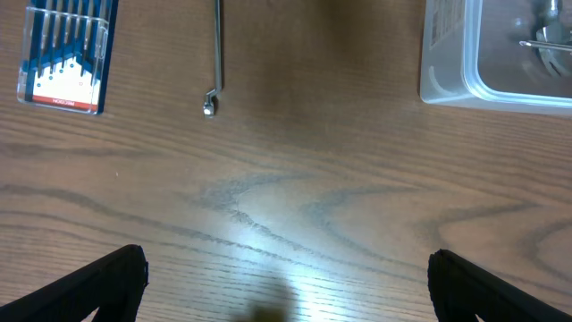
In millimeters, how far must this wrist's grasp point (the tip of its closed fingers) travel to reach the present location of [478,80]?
162

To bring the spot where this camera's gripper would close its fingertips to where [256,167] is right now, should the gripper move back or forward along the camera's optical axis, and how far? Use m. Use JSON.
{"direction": "forward", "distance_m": 0.180}

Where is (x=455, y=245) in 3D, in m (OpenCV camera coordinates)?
(0.160, 0.081, 0.276)

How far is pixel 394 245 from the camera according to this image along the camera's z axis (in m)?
0.277

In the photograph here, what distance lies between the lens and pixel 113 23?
270mm

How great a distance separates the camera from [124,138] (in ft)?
0.904

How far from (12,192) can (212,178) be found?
196mm

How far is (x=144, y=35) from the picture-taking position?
27.1 cm

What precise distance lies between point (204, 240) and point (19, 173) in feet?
0.626

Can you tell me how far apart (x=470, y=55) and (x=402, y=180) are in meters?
0.130

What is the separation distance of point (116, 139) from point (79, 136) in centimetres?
3.7

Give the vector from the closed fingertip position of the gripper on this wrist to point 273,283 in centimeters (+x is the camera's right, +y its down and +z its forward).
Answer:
(-1.4, 8.4, 18.5)

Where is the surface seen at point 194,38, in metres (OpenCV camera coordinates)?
(-0.088, -0.115, 0.270)

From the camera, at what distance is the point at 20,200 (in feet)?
0.918

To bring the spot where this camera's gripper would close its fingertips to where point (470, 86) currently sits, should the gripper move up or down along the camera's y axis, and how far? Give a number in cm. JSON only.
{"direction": "up", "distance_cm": 8.0}

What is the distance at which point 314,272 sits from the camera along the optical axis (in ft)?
0.916

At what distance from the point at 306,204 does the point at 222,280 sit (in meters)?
0.110

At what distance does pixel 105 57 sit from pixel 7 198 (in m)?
0.168

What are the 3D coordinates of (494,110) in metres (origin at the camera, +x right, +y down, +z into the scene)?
(0.194, -0.048, 0.270)

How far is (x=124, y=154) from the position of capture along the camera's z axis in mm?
276

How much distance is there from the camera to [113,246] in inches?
11.04

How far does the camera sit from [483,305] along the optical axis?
0.070 m
